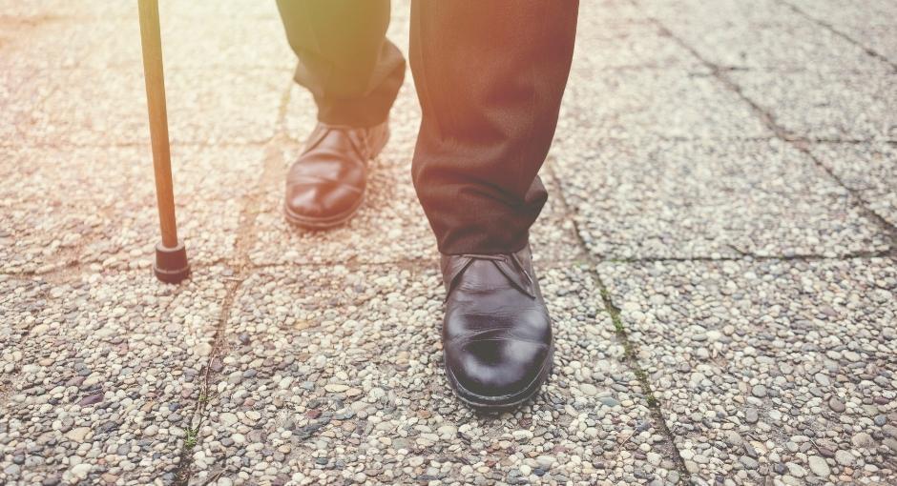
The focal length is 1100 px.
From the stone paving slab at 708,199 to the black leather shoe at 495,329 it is 0.488 m.
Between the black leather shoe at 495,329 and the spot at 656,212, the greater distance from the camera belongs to the spot at 656,212.
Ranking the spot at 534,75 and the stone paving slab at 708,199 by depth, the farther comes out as the stone paving slab at 708,199.
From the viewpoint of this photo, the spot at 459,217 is 1.139 m away.
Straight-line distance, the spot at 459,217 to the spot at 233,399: 0.294 m.
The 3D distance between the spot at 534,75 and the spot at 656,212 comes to 0.438 m.
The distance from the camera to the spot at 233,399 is 1.093 m.
